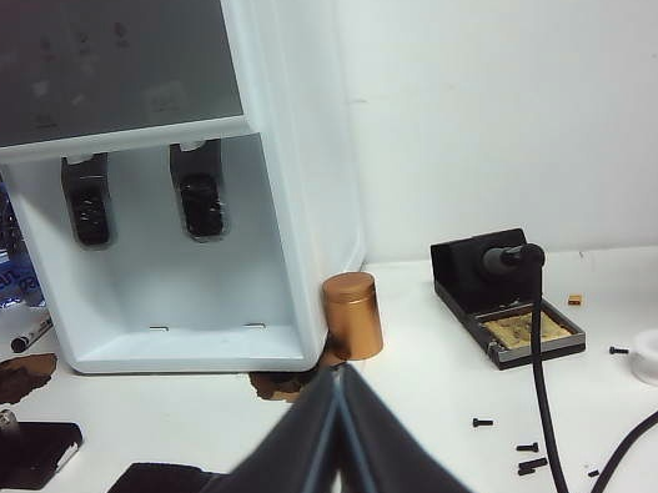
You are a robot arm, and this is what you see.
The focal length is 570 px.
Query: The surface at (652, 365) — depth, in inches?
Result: Around 16.4 in.
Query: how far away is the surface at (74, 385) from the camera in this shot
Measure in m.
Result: The camera is 0.533 m from the surface at (74, 385).
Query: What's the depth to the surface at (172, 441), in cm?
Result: Estimated at 43.0 cm.
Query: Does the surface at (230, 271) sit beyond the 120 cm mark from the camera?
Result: Nope.
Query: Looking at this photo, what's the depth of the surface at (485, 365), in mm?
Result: Estimated at 463 mm.
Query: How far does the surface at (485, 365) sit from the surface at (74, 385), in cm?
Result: I get 37.1 cm.
